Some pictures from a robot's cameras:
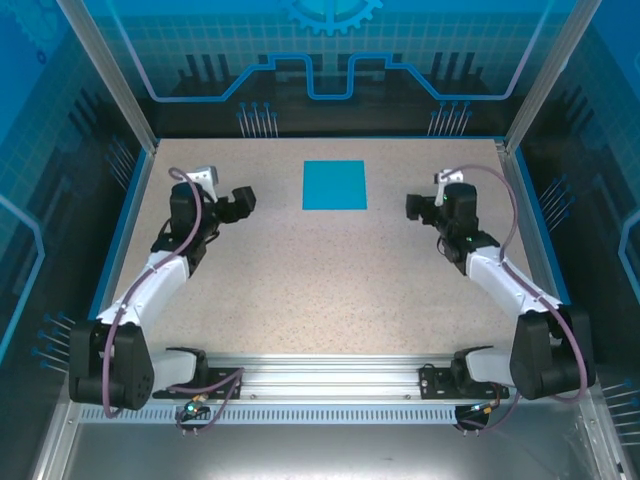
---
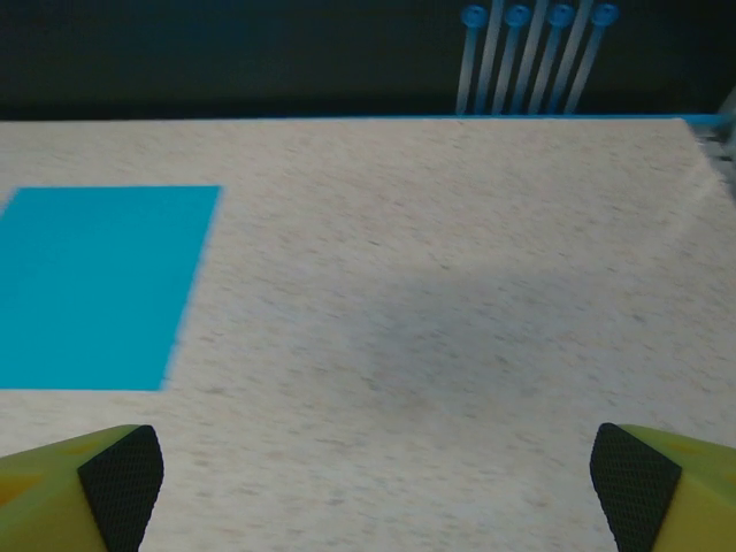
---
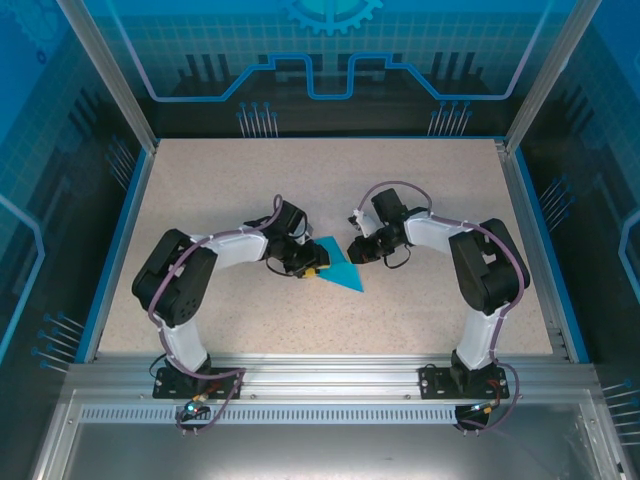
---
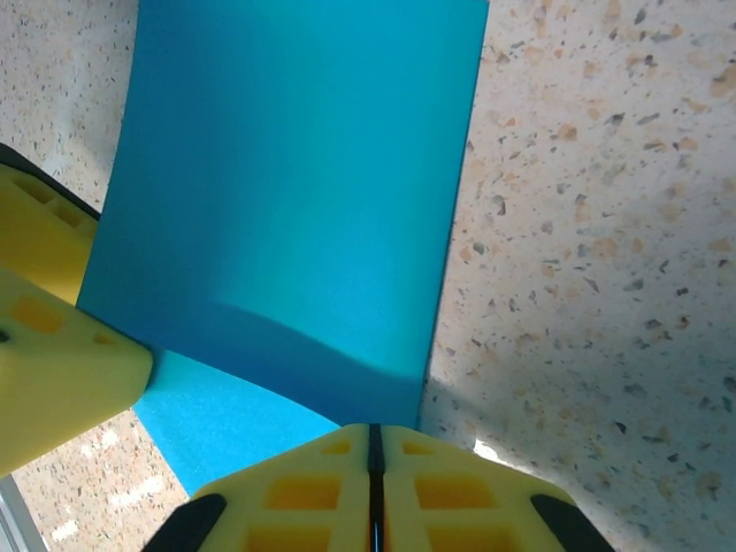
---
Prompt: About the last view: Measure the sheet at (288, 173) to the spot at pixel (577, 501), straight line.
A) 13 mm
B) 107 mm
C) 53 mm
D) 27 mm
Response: B)

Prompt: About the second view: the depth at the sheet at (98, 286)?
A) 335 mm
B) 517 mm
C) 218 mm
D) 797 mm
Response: A)

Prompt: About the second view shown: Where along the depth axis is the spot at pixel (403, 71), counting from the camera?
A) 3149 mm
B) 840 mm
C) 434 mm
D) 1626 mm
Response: C)

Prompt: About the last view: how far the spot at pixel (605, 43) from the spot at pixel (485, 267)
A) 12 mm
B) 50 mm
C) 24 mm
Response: B)

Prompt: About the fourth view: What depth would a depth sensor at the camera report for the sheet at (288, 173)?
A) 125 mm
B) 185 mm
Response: A)

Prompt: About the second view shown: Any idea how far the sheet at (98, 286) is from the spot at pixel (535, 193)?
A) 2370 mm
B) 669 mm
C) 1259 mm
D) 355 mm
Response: D)

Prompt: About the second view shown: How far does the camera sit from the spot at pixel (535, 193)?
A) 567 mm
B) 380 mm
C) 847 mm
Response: B)

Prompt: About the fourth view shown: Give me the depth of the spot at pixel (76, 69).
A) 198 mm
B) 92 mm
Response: A)

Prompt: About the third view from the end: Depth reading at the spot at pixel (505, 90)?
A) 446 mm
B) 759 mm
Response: A)

